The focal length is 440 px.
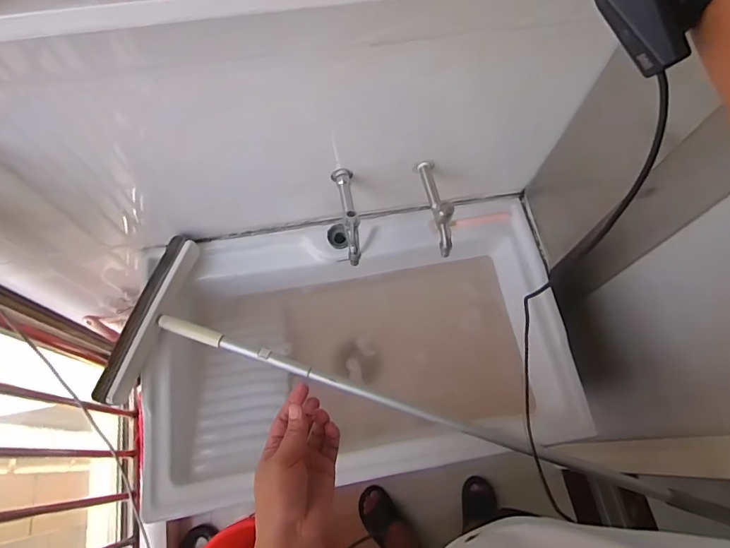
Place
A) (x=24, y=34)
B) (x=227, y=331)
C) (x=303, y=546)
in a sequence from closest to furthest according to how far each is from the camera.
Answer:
1. (x=24, y=34)
2. (x=303, y=546)
3. (x=227, y=331)

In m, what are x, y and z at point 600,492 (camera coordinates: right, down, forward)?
(0.823, 0.764, 1.525)

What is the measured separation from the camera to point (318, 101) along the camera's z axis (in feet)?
2.589

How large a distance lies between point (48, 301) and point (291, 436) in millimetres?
928

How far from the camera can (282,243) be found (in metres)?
0.963

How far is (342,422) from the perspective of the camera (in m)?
0.919

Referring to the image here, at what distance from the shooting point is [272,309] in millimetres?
1003

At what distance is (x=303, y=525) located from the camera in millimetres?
428

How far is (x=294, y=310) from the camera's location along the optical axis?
39.77 inches

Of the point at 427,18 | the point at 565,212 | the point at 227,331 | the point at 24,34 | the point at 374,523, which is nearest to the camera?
the point at 24,34

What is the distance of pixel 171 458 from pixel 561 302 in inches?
32.31

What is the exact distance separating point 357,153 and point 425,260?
29.2 cm

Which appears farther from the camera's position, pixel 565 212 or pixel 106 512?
pixel 106 512

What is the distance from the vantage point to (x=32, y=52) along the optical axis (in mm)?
947

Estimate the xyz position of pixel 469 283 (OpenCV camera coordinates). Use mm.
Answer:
(233, 21, 977)

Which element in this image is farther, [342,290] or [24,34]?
[342,290]

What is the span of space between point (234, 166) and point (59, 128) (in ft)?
1.826

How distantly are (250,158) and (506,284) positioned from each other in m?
0.602

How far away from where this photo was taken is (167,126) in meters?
0.824

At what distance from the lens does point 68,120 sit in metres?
1.096

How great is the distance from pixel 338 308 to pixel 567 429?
52.9 cm

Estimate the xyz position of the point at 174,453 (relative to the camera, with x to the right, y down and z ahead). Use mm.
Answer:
(-356, 335, 814)
